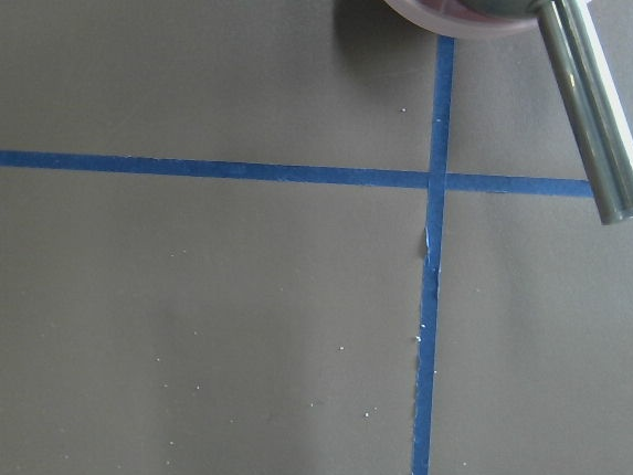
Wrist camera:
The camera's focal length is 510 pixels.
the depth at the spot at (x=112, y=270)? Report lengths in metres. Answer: ~0.317 metres
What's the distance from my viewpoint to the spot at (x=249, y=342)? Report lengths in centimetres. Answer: ~31.5 centimetres
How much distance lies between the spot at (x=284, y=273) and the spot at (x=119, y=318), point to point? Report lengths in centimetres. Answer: ~10.6 centimetres
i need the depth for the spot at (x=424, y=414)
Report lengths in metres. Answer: ~0.311 metres
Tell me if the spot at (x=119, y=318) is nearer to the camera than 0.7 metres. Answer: yes
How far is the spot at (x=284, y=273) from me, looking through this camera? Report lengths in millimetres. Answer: ~312 millimetres
